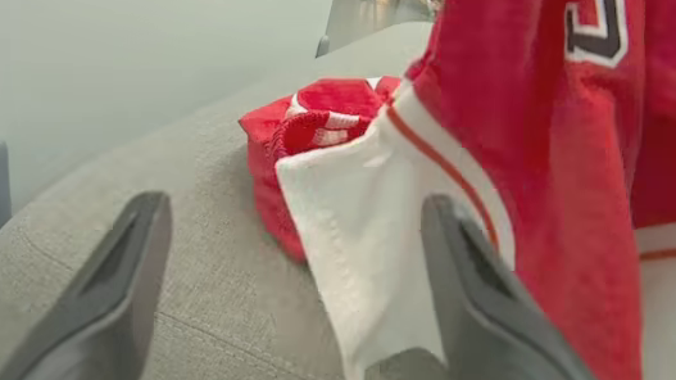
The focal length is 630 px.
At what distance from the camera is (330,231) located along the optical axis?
0.726 feet

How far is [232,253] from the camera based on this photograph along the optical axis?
1.247 feet

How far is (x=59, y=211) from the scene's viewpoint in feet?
1.310

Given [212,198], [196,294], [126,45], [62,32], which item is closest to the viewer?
[196,294]

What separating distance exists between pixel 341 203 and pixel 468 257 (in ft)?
0.426

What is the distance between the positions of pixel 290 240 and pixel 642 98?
8.93 inches

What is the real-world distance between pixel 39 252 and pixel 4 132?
363 mm

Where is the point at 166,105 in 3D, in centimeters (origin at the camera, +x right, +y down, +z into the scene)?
(-26.8, -13.3, 96.2)

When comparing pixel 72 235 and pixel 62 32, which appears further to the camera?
pixel 62 32

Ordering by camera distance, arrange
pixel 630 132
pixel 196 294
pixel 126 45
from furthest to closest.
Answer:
pixel 126 45, pixel 196 294, pixel 630 132

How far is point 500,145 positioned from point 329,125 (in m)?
0.185

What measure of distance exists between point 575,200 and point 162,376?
243 millimetres

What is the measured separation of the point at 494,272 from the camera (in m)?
0.089

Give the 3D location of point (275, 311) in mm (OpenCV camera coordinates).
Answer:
(-35, 68, 353)

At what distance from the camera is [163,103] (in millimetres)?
952

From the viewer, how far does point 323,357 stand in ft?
1.110

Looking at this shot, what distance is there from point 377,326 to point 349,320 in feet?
0.036

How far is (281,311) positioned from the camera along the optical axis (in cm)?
35.3

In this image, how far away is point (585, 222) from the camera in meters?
0.190

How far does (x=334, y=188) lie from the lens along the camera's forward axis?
0.219 metres

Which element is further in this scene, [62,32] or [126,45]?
[126,45]

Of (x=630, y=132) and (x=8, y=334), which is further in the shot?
(x=8, y=334)

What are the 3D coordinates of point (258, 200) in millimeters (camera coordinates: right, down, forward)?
(-50, 7, 401)
